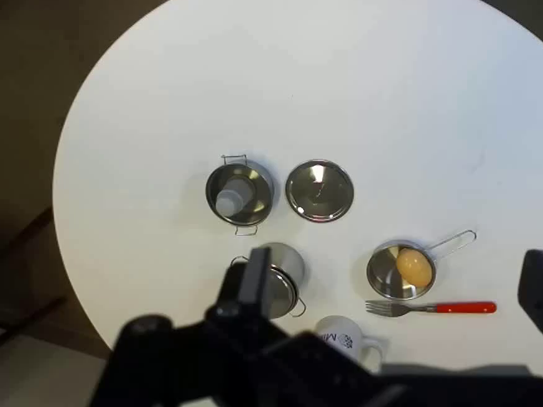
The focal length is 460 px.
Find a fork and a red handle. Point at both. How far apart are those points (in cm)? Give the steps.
Fork: at (384, 308), depth ≈ 74.6 cm
Red handle: at (480, 306), depth ≈ 69.5 cm
Gap in the image plane ≈ 13.9 cm
Depth gap = 74.6 - 69.5 = 5.1 cm
Total distance = sqrt(gap in the image plane^2 + depth gap^2) = sqrt(13.9^2 + 5.1^2) = 14.8 cm
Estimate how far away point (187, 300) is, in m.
0.840
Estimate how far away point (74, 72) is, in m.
1.661
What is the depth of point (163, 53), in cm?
63.4
